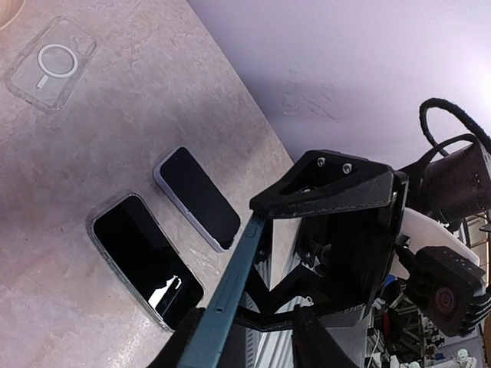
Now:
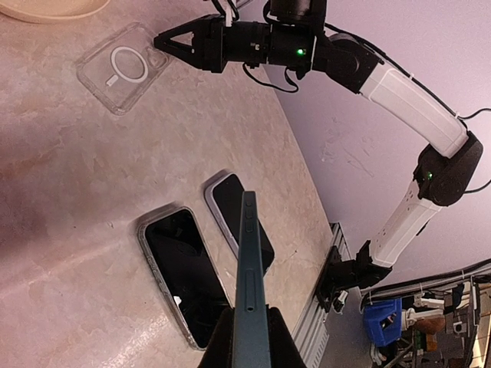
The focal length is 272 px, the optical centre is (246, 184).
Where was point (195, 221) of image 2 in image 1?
[144, 204]
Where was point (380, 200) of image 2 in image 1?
[351, 145]
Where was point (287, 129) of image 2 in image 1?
[241, 88]
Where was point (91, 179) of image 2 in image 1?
[33, 189]
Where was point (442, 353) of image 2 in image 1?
hidden
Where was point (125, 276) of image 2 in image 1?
[84, 275]
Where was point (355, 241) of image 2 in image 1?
hidden
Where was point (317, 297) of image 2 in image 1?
[298, 254]
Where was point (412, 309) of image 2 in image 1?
hidden
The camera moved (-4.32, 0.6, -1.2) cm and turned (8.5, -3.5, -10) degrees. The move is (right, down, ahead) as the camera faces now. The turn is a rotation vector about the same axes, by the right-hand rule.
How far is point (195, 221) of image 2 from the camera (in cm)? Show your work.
Same point in image 1: (144, 204)
Lens distortion: too large to triangulate
Estimated depth: about 29.8 cm
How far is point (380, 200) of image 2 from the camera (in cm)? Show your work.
Same point in image 1: (351, 145)
Lens distortion: too large to triangulate
Estimated depth: about 70.6 cm
